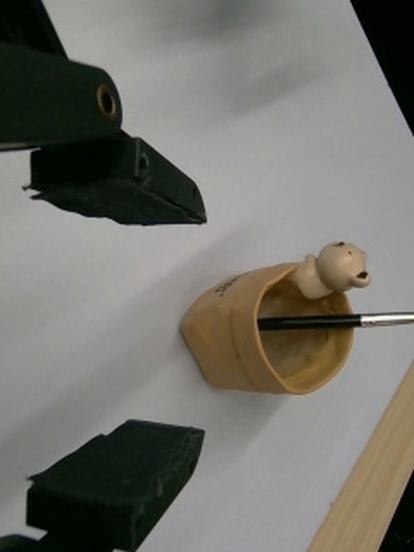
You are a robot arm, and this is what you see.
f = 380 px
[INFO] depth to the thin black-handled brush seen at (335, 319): 21.0 cm
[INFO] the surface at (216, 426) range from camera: 24.3 cm
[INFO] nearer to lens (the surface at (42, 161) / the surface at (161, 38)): the surface at (42, 161)
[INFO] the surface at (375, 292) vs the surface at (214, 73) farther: the surface at (375, 292)
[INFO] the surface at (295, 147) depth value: 35.3 cm
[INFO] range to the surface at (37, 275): 20.3 cm
